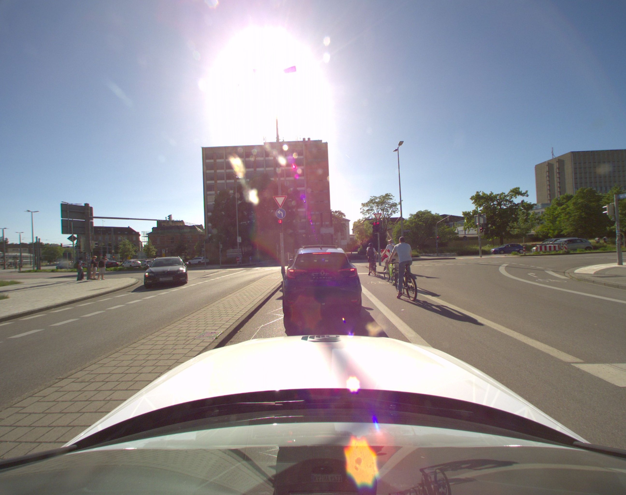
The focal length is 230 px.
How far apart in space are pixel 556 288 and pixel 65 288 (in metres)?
23.2

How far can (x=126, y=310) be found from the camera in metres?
6.56

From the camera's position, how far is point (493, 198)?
149 feet

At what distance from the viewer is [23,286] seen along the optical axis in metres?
15.8

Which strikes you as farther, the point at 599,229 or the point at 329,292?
the point at 599,229

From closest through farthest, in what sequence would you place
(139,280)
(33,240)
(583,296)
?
(583,296) → (139,280) → (33,240)

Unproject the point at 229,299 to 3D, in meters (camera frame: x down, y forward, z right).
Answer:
(1.50, 6.72, -2.51)

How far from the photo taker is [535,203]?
42012mm

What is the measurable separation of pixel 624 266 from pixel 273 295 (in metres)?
16.0

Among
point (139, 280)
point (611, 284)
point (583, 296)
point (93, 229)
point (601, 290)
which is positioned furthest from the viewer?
point (93, 229)

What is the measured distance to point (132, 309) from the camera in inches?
264

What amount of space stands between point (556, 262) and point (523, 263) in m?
1.63

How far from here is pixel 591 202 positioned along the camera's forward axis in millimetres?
46226

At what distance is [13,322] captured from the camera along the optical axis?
6.05 metres

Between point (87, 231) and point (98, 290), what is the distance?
38.3 ft

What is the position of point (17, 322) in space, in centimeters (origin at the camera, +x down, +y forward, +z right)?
(195, 611, -783)

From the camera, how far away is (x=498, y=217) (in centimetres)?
4246

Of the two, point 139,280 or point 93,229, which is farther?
point 93,229

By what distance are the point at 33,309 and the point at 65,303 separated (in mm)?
922

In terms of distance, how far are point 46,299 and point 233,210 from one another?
139 feet

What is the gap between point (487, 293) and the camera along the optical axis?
24.1 feet

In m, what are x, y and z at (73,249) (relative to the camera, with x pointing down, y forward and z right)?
(0.59, 42.44, -44.26)

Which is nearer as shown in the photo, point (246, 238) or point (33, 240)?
point (246, 238)
